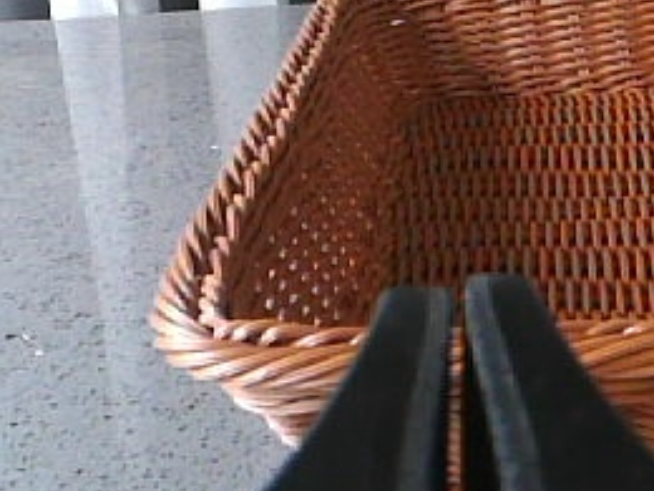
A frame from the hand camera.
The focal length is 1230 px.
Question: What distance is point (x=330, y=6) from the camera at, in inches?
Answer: About 20.1 in.

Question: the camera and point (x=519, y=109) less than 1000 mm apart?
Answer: Yes.

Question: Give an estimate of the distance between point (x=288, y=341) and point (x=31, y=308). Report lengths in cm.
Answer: The distance is about 19.7 cm.

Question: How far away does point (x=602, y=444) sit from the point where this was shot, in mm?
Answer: Roughly 82 mm from the viewpoint.

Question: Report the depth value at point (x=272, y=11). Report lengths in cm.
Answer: Roughly 76.6 cm from the viewpoint.

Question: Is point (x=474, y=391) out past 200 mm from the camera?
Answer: No.

